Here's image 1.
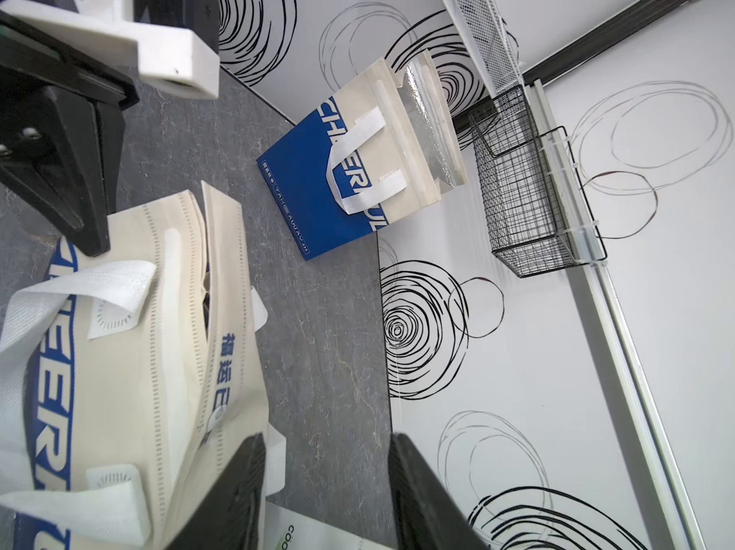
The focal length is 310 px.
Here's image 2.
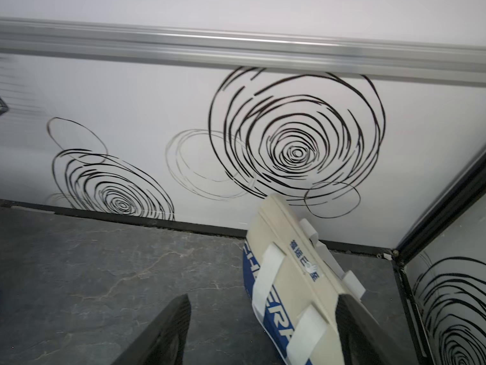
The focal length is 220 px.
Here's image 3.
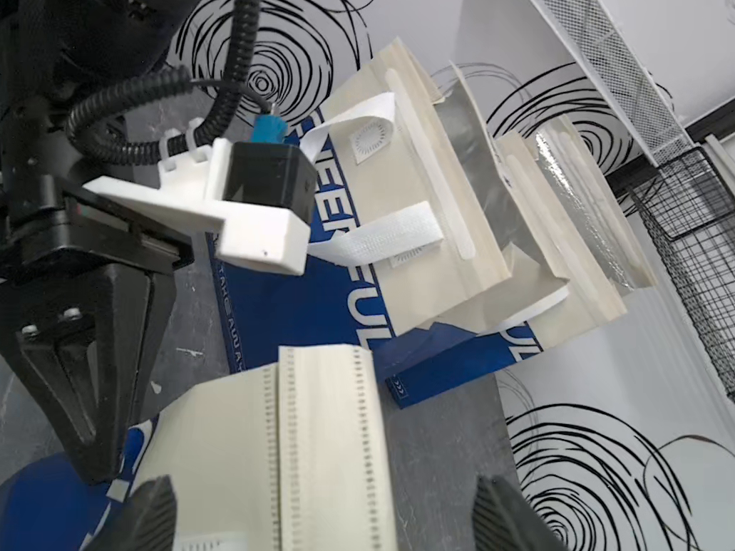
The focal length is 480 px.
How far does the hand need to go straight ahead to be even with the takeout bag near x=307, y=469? 3.3 cm
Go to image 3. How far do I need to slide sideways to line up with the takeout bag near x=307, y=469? 0.6 cm left
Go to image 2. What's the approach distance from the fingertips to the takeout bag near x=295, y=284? 12.6 cm
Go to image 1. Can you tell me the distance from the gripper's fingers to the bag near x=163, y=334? 10.4 cm
